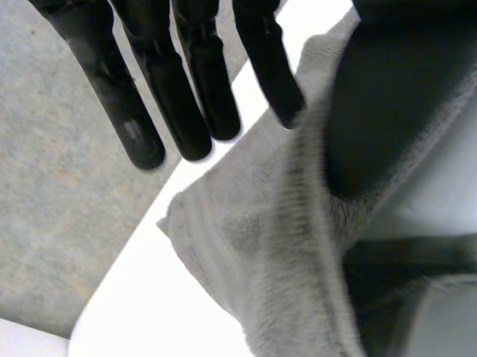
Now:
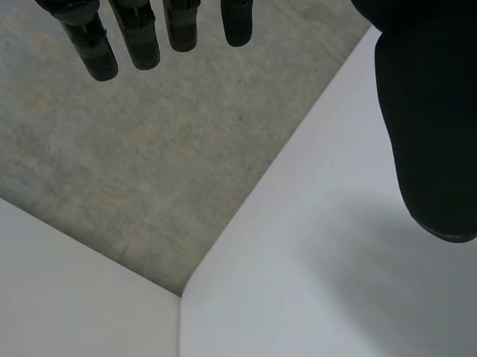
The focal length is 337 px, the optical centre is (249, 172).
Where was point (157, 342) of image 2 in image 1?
out of view
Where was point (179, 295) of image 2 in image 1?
[67, 338]
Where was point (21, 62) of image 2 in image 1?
out of view
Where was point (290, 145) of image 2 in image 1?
[179, 170]
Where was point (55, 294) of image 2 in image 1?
out of view
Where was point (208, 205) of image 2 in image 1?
[96, 236]
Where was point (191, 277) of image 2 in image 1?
[80, 315]
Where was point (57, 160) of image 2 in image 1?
out of view
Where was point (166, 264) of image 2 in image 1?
[50, 305]
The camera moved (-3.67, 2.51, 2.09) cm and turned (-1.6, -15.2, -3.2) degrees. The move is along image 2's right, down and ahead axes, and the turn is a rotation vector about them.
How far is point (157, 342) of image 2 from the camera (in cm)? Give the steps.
In image 1: out of view, so can't triangulate
Depth ≈ 49.6 cm
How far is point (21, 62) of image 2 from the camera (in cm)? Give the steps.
In image 1: out of view, so can't triangulate
Depth ≈ 55.2 cm
